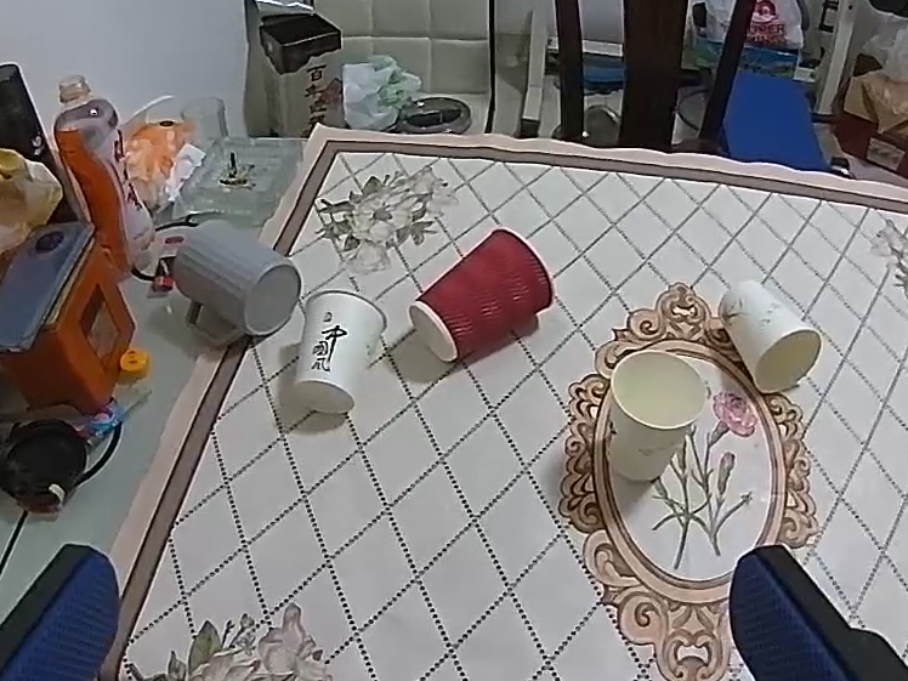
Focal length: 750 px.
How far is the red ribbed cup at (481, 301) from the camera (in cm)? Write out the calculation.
True span ≈ 8.8 cm
Endpoints: (451, 267), (513, 339)
Apparent span = √((513 - 451)² + (339 - 267)²) = 95 px
Distance = focal length × true span / apparent span = 750 × 8.8 / 95 = 69.5 cm
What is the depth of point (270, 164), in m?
0.89
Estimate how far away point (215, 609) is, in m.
0.54
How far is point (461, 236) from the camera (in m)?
0.82
